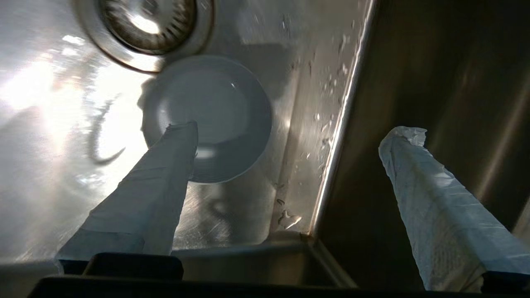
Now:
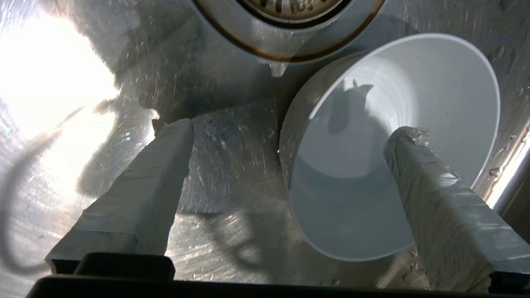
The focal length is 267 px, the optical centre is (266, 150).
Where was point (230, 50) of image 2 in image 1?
[124, 70]
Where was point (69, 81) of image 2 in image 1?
[36, 87]
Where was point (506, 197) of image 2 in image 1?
[337, 161]
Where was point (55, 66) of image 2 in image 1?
[29, 80]
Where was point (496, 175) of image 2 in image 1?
[326, 146]
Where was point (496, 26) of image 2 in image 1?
[295, 52]
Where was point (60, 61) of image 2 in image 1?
[31, 77]
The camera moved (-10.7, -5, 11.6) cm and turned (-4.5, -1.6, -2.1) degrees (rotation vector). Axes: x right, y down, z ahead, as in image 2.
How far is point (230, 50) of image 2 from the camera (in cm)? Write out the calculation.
Match in image 1: (124, 70)
Lens distortion: small
With the camera's turn undone = (124, 70) rotated by (4.5, 1.6, 2.1) degrees = (133, 43)
Disparity in x = 133 − 230 = -97 px
Pixels from centre = 133 − 266 = -133 px
Depth = (focal length × move right − pixels from centre × move ahead) / disparity = (267 × (-10.7) − (-133) × 11.6) / (-97) = (-2856.9 − (-1542.8)) / (-97) = -1314.1 / (-97) = 13.5 cm
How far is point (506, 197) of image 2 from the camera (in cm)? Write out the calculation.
Match in image 1: (337, 161)
Lens distortion: small
With the camera's turn undone = (337, 161) rotated by (4.5, 1.6, 2.1) degrees = (345, 143)
Disparity in x = 345 − 506 = -161 px
Pixels from centre = 345 − 266 = 79 px
Depth = (focal length × move right − pixels from centre × move ahead) / disparity = (267 × (-10.7) − 79 × 11.6) / (-161) = (-2856.9 − 916.4) / (-161) = -3773.3 / (-161) = 23.4 cm
